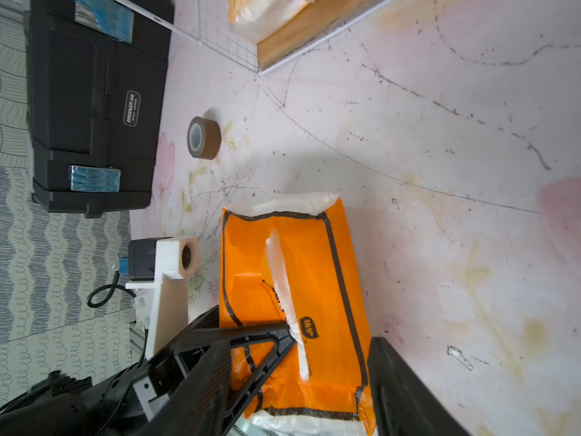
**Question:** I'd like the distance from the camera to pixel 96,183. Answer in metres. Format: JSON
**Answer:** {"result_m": 0.466}

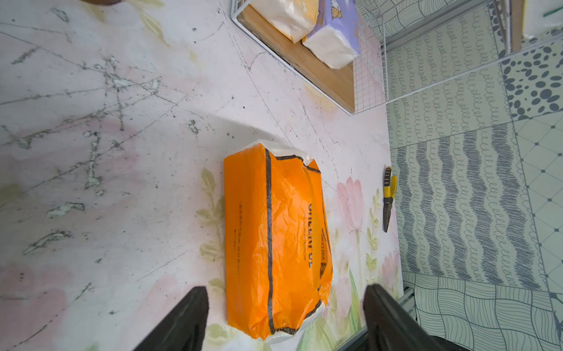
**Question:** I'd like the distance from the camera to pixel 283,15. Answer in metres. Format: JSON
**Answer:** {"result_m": 0.275}

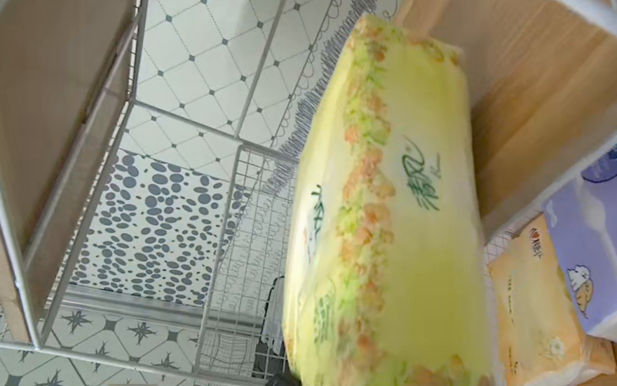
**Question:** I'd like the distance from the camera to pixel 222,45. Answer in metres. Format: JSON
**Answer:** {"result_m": 0.531}

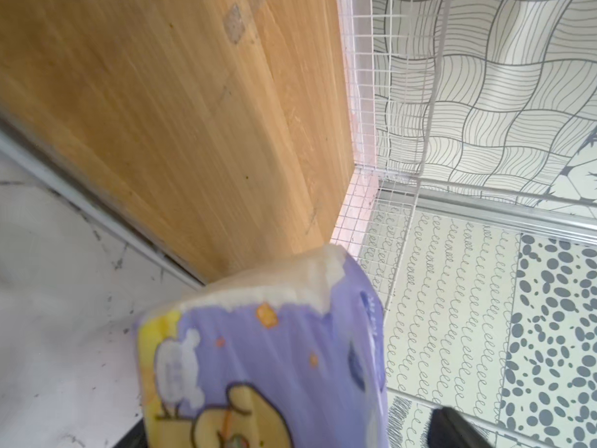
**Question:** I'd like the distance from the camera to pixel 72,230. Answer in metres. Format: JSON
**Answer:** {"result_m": 0.101}

